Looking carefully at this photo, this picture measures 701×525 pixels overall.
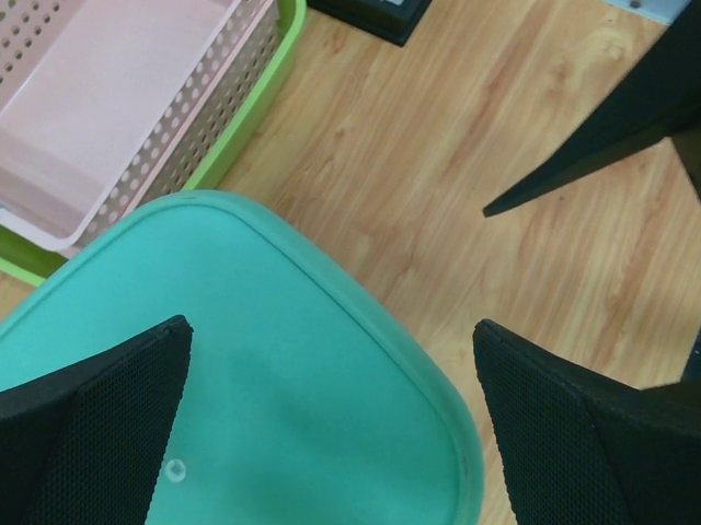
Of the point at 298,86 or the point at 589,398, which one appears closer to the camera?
the point at 589,398

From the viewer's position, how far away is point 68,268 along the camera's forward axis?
17.3 centimetres

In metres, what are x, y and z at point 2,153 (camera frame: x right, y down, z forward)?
(-0.323, -0.101, 0.424)

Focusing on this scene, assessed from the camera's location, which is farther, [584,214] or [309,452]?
[584,214]

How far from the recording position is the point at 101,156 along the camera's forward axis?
42.6 cm

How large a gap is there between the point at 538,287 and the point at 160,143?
344 mm

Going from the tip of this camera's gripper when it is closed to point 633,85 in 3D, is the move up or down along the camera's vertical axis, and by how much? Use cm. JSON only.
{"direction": "up", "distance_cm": 7.5}

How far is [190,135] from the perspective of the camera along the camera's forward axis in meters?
0.386

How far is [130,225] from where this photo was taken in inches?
7.01

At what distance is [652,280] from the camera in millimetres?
430

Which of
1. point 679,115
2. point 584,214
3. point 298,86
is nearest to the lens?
point 679,115

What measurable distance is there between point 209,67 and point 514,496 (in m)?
0.370

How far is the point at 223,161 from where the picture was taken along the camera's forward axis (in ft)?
1.387

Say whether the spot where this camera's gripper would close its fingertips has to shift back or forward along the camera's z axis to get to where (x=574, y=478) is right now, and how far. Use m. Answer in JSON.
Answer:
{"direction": "back", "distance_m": 0.060}

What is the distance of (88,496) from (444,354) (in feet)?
1.171

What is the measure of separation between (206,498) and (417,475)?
0.071 metres

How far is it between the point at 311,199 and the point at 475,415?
244 millimetres

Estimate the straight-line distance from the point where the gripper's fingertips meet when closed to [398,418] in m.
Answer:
0.042

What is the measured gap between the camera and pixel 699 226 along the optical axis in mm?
441

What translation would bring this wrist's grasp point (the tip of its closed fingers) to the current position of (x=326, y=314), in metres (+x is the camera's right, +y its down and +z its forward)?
(-0.002, -0.001, 0.021)

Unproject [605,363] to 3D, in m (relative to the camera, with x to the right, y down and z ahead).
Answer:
(0.219, 0.087, 0.412)

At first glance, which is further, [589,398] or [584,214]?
[584,214]

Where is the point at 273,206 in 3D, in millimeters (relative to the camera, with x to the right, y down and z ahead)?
(-74, -54, 452)

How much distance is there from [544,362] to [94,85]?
48.5cm

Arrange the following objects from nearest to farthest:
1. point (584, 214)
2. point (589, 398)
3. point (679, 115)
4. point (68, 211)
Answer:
1. point (589, 398)
2. point (679, 115)
3. point (68, 211)
4. point (584, 214)

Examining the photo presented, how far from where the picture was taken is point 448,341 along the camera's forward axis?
0.419 metres

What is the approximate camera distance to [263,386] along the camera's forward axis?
0.164 metres
